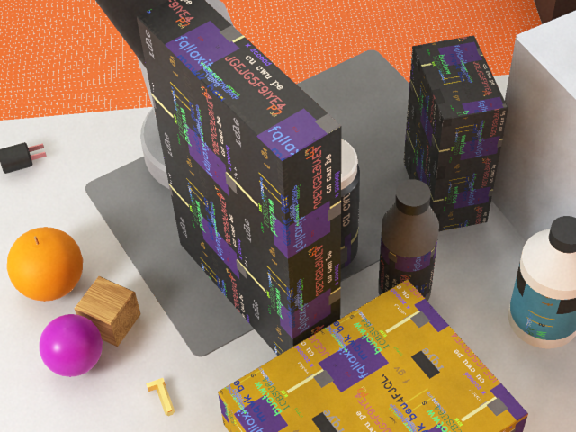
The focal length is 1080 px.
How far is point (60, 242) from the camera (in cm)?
102.0
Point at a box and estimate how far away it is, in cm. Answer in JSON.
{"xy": [454, 130], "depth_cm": 96.5}
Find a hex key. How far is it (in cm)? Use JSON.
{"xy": [162, 395], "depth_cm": 97.6}
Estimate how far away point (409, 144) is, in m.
1.101
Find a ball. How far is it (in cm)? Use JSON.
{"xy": [70, 345], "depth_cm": 96.0}
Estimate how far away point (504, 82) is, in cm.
121.3
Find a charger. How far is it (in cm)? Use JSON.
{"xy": [19, 157], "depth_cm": 114.4}
